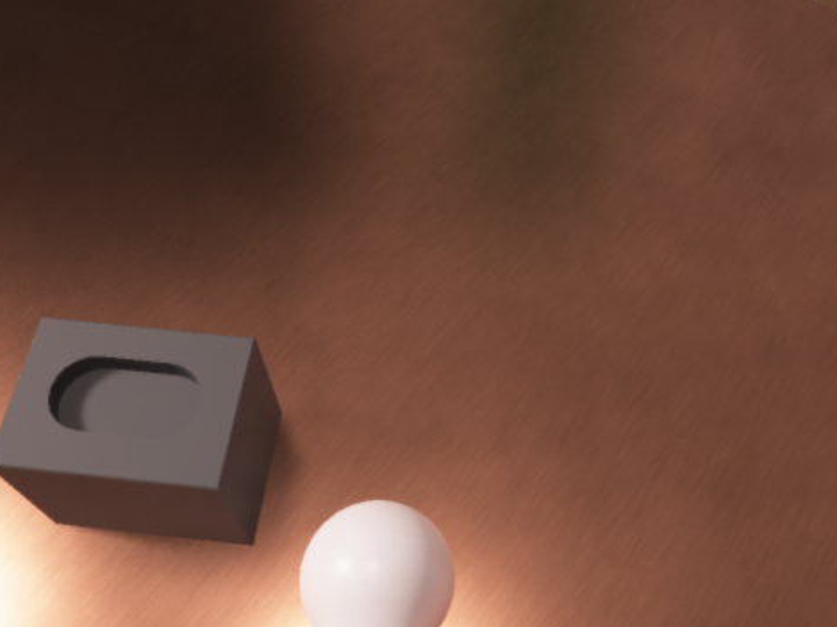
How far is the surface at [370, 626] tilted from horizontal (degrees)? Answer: 21
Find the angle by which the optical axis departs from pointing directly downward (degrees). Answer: 30
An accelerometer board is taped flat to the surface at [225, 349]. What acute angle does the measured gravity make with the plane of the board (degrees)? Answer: 90
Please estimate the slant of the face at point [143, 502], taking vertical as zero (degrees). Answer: 0
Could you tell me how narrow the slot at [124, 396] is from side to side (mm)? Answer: 25
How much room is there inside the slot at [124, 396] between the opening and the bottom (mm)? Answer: 8
